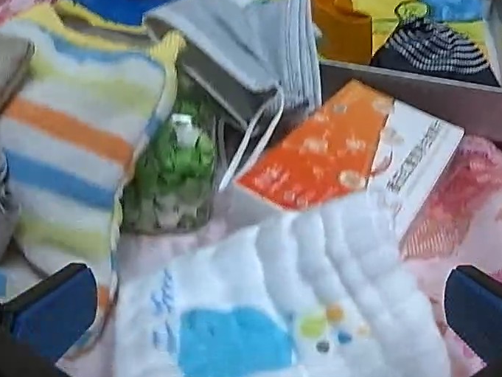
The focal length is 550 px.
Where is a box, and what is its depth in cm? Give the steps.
Pixel: (365, 139)
Edges: (278, 144), (419, 209)
Size in the image = sqrt((419 - 278)^2 + (209 - 144)^2) = 155 px
True size ≈ 7.5 cm
Depth = focal length * true size / size in the image = 550 * 7.5 / 155 = 26.6 cm
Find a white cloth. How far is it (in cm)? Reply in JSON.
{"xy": [303, 315], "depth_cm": 20.1}
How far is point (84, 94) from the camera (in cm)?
22.8
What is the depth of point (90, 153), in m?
0.22
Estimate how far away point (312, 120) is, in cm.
29.1
